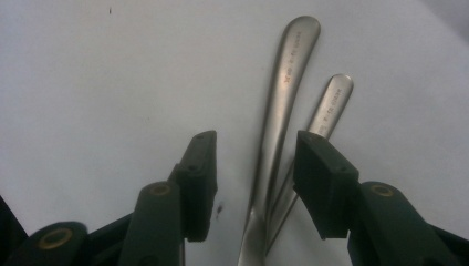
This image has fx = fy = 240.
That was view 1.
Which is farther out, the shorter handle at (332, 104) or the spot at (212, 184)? The shorter handle at (332, 104).
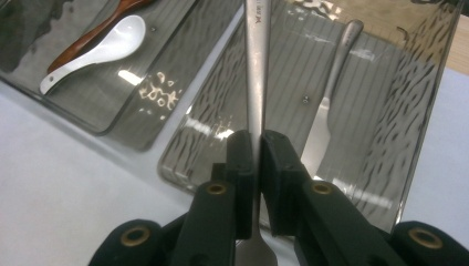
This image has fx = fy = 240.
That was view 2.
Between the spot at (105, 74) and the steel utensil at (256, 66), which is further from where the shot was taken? The spot at (105, 74).
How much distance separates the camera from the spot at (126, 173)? Approximately 0.240 m.
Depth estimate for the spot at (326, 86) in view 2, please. Approximately 0.251 m.
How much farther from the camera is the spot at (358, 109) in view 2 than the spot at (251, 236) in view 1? 0.124 m.
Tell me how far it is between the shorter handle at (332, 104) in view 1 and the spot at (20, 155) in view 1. Approximately 0.173 m.
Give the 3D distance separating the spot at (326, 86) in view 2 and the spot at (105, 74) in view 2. Approximately 0.241 m.
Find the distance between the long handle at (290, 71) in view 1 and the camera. Approximately 0.128 m.
